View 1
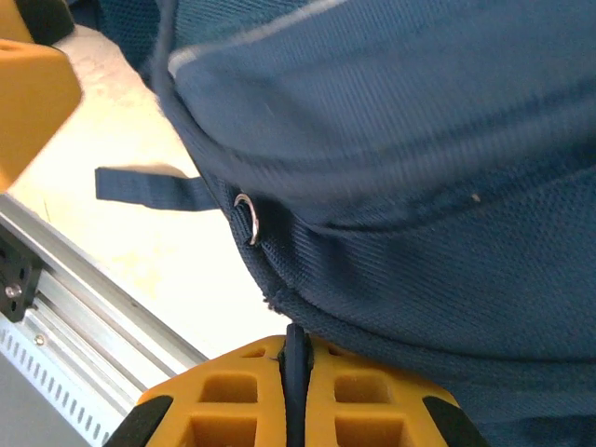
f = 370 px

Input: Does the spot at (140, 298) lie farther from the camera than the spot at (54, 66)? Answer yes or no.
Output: yes
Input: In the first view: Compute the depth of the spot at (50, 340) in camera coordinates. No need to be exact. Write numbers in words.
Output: thirteen inches
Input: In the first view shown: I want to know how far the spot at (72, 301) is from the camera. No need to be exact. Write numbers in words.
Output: twelve inches
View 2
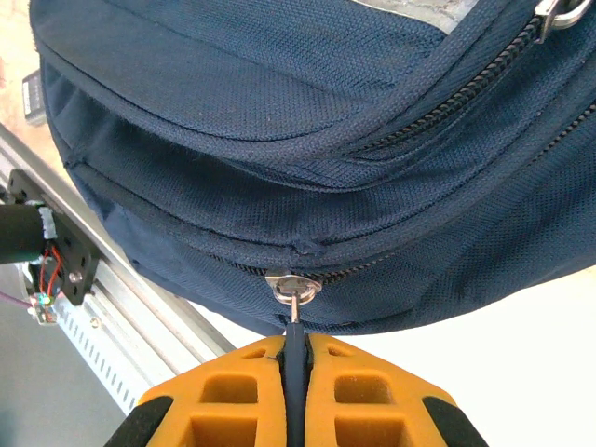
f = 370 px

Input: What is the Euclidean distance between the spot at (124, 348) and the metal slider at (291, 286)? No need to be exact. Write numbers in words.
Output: thirteen inches
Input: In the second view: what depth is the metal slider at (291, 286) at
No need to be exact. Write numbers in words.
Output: three inches
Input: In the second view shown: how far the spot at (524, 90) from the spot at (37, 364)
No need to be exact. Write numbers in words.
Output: twenty-two inches
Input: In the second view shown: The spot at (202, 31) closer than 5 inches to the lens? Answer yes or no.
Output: yes
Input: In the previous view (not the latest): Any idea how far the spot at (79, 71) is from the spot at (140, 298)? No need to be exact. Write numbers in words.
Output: seven inches
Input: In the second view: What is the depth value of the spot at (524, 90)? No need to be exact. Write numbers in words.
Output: three inches
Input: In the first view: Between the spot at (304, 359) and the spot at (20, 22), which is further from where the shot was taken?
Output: the spot at (20, 22)
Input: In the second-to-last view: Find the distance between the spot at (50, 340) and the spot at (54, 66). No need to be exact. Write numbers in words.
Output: twelve inches
